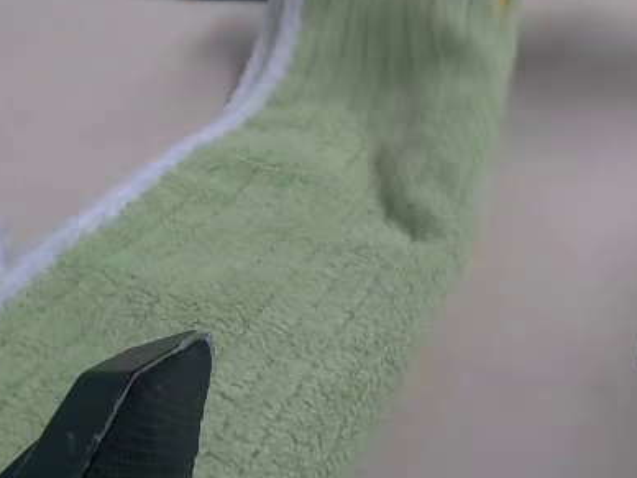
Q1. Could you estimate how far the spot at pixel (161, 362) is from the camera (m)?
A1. Approximately 0.084 m.

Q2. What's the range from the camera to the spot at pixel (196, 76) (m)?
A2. Approximately 0.302 m.

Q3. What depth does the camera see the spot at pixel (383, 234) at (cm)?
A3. Approximately 19.9 cm.

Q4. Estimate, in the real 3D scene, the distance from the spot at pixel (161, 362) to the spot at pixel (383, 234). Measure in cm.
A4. Approximately 12.3 cm.

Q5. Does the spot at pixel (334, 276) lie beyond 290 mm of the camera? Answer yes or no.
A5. No.

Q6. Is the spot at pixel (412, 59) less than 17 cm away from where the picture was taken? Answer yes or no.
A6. No.

